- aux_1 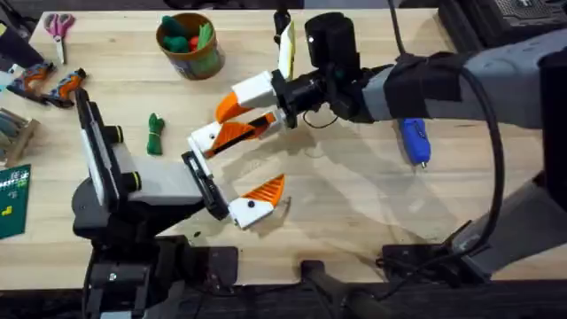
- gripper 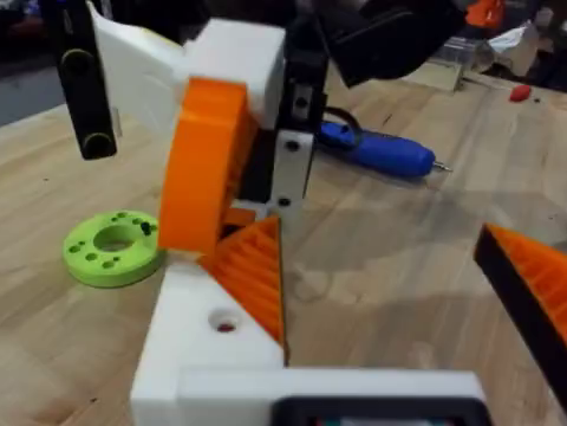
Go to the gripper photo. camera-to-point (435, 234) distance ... 46.3 cm
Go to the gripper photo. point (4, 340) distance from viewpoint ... 32.2 cm
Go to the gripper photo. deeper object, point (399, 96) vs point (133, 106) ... point (399, 96)
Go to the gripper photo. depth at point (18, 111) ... 142.7 cm
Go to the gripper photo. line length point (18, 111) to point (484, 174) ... 145.9 cm
